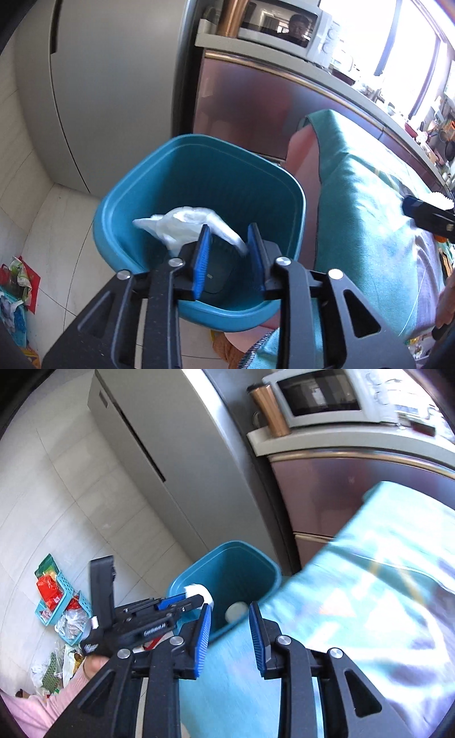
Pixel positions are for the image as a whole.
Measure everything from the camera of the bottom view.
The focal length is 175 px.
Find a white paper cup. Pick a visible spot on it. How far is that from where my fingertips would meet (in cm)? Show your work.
Where the fingertips would meet: pixel (230, 613), depth ≈ 12.9 cm
White paper cup: pixel (236, 612), depth ≈ 38.7 cm
Ahead = object depth − fingertip depth = 38.7 − 12.9 = 25.8 cm
Right of the fingertips ≈ 1.7 cm
Down from the fingertips ≈ 7.0 cm
Total distance = √(ahead² + right² + down²) = √(25.8² + 1.7² + 7.0²) = 26.8 cm
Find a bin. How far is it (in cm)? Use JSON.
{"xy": [236, 565], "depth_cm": 39.6}
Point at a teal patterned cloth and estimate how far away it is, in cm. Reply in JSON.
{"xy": [369, 585], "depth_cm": 12.5}
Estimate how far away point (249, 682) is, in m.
0.121
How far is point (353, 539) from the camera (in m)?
0.164
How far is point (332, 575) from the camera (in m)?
0.153
